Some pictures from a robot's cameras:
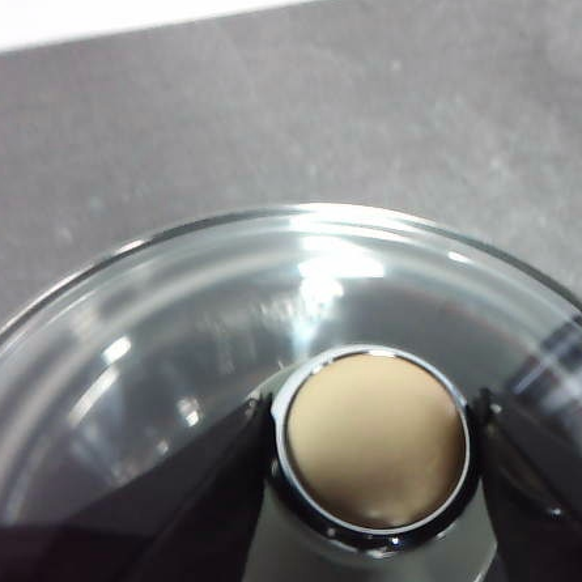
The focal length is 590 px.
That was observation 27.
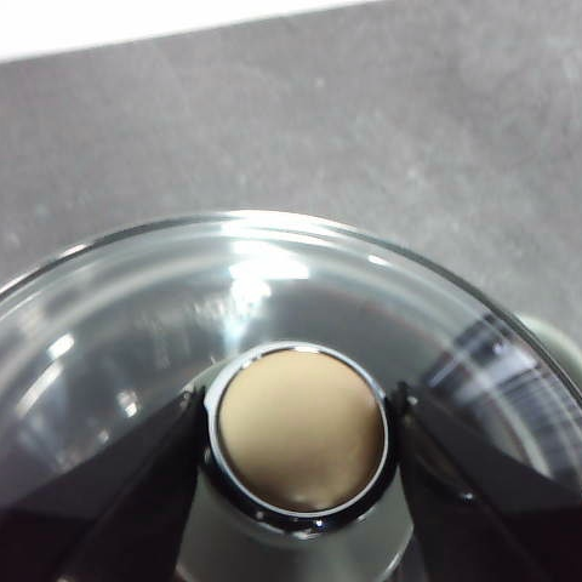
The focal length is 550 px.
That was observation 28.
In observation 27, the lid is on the left.
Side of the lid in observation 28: left.
